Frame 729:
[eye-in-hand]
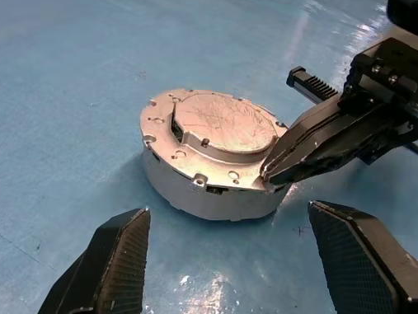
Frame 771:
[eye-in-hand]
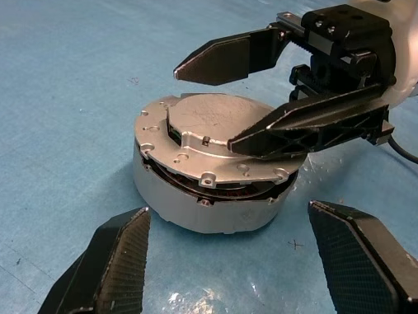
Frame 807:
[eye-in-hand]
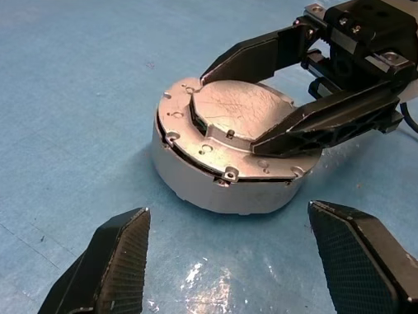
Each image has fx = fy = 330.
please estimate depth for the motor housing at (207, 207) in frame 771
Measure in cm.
16
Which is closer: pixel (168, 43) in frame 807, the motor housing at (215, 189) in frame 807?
motor housing at (215, 189) in frame 807
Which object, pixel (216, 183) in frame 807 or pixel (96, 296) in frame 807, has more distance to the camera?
pixel (216, 183) in frame 807
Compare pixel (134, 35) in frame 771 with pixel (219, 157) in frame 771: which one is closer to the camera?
pixel (219, 157) in frame 771
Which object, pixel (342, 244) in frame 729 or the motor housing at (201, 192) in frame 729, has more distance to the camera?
motor housing at (201, 192) in frame 729
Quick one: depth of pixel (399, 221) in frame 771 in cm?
22
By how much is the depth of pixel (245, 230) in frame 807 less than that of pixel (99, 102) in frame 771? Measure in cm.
7
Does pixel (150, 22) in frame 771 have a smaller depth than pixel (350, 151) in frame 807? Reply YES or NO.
NO.
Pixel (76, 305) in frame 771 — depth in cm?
6
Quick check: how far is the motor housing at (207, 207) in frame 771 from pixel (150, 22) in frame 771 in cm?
29
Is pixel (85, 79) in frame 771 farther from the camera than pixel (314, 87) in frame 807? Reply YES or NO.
YES.
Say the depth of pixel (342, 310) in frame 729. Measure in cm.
8
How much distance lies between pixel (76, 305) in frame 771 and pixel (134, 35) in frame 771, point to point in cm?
33
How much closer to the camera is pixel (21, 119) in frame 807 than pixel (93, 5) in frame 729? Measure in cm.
16
